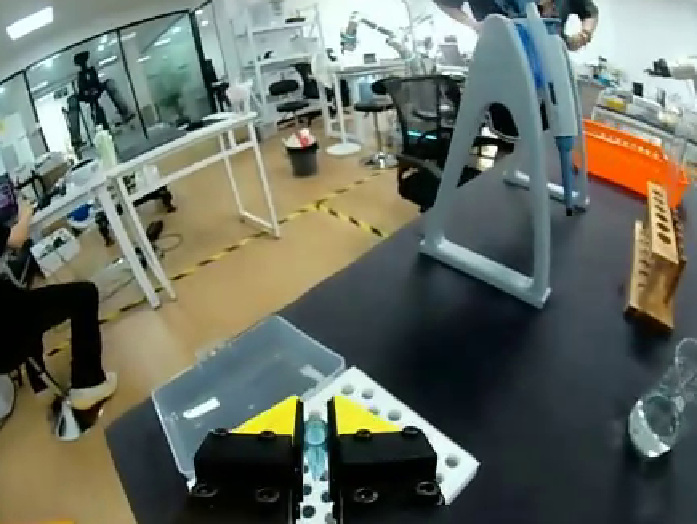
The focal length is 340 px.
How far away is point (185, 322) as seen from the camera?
57.71 inches

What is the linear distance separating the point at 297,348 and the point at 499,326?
0.638 feet

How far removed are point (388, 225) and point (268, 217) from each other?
2.643ft

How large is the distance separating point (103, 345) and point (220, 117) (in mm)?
1362

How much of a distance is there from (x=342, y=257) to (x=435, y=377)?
149.1 cm

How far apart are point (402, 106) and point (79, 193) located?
1.40 m

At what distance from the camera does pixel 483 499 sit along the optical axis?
181 millimetres

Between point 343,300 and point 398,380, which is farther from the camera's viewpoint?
point 343,300

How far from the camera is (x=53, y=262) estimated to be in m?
2.05

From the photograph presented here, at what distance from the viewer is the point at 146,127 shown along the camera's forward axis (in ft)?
14.71

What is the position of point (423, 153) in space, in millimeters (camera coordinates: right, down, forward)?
(357, -505, 1506)

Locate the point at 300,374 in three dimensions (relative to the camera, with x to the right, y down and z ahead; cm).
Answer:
(-3.7, 8.9, 25.9)

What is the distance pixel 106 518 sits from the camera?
27.18 inches

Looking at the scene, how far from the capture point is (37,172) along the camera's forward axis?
7.626 feet

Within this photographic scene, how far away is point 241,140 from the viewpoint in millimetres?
3956

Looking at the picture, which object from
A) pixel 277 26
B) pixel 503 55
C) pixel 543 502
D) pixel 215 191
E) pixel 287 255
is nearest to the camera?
pixel 543 502

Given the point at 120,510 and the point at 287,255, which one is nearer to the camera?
the point at 120,510

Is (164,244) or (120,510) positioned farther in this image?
(164,244)

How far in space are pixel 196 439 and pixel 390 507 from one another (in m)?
0.21

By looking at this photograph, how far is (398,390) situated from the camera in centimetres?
26.6

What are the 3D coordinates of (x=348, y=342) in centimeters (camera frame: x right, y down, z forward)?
(0.1, 7.5, 31.4)

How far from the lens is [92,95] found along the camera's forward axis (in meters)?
1.85

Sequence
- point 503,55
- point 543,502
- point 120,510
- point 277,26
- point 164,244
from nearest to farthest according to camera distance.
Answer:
point 543,502
point 503,55
point 120,510
point 164,244
point 277,26
